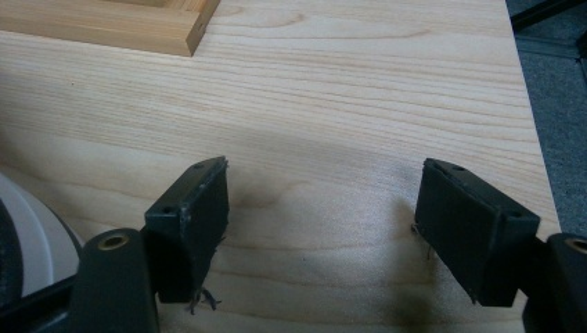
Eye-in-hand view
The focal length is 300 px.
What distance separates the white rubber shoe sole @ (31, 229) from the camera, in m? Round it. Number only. 0.08
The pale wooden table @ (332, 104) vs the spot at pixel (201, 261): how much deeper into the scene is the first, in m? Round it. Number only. 0.06
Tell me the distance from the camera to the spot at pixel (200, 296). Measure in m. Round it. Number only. 0.09
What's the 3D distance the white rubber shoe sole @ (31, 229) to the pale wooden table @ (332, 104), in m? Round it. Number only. 0.11
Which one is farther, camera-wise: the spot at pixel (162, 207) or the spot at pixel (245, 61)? spot at pixel (245, 61)
